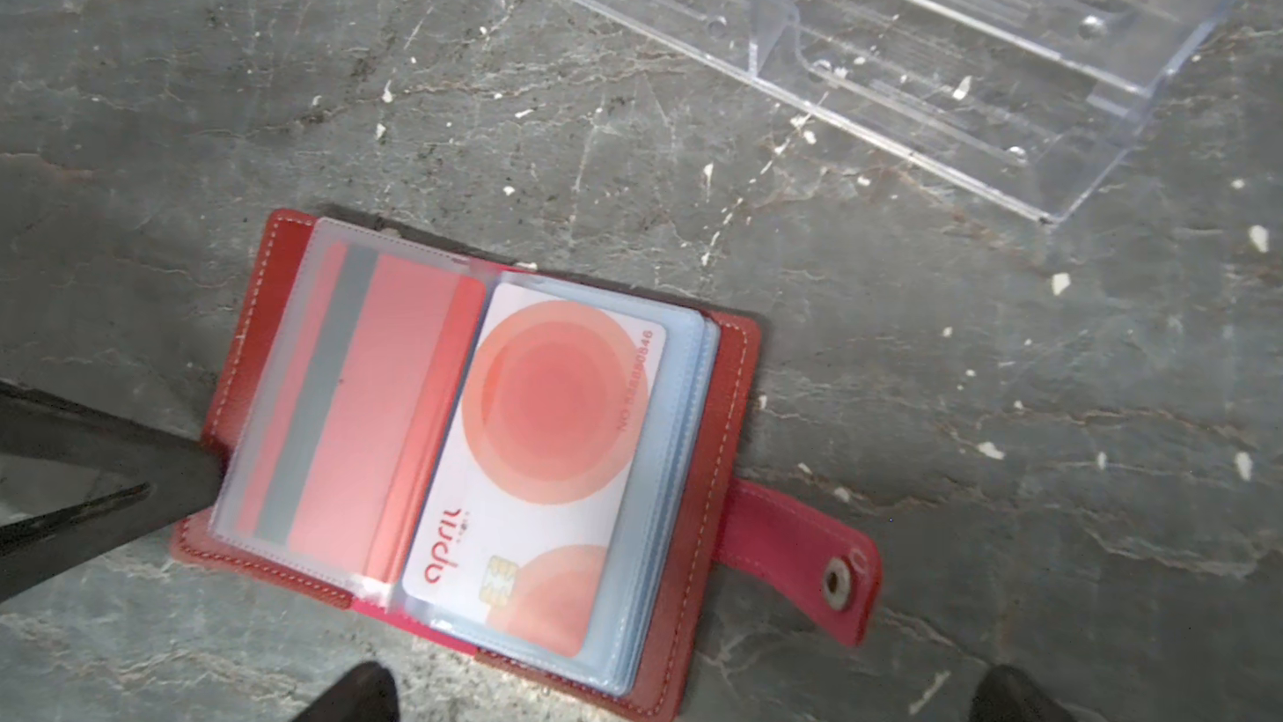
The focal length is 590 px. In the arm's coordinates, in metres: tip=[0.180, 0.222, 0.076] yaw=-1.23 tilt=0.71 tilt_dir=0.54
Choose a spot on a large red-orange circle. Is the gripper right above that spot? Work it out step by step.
Large red-orange circle: pixel (558, 387)
Going straight down, the gripper lands at: (724, 611)
Gap right in the image ~ -0.045 m
Gap up in the image ~ 0.056 m
Image right, in the arm's axes = (cos(yaw), sin(yaw)) = (cos(-1.23), sin(-1.23)) = (0.334, -0.942)
Image up, in the arm's axes = (-sin(yaw), cos(yaw)) = (0.942, 0.334)
Move = gap right * image right + gap up * image up = -0.045 * (0.334, -0.942) + 0.056 * (0.942, 0.334) = (0.038, 0.061) m
Goal = tip + move = (0.180, 0.222) + (0.038, 0.061) = (0.218, 0.283) m
Length of the move = sqrt(0.038**2 + 0.061**2) = 0.072 m
Lined up (within 0.02 m)? 0.072 >= 0.02, so no
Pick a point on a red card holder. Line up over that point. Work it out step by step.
Red card holder: pixel (745, 526)
Going straight down, the gripper lands at: (724, 611)
Gap right in the image ~ 0.006 m
Gap up in the image ~ 0.021 m
Image right, in the arm's axes = (cos(yaw), sin(yaw)) = (cos(-1.23), sin(-1.23)) = (0.334, -0.942)
Image up, in the arm's axes = (-sin(yaw), cos(yaw)) = (0.942, 0.334)
Move = gap right * image right + gap up * image up = 0.006 * (0.334, -0.942) + 0.021 * (0.942, 0.334) = (0.022, 0.001) m
Goal = tip + move = (0.180, 0.222) + (0.022, 0.001) = (0.202, 0.223) m
Length of the move = sqrt(0.022**2 + 0.001**2) = 0.022 m
Lined up to begin with (within 0.02 m)? 0.022 >= 0.02, so no
